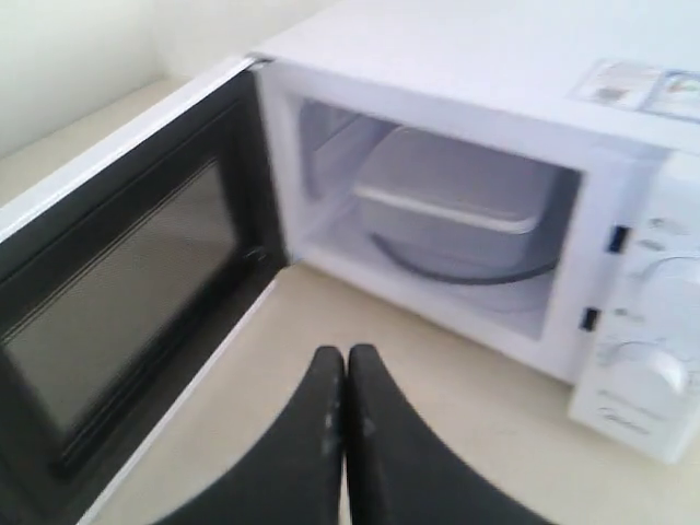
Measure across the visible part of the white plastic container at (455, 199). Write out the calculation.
True span ≈ 18.5 cm
Opposite edges: (358, 177), (539, 224)
Span in the image = √((539 − 358)² + (224 − 177)²) = 187 px
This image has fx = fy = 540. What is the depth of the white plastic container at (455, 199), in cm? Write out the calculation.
Depth = focal length × true span / span in the image = 540 × 18.5 / 187 = 53.4 cm
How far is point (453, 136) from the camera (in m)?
0.397
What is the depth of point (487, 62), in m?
0.416
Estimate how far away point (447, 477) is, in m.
0.069
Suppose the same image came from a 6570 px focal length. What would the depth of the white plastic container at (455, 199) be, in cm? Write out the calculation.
Depth = focal length × true span / span in the image = 6570 × 18.5 / 187 = 650.0 cm
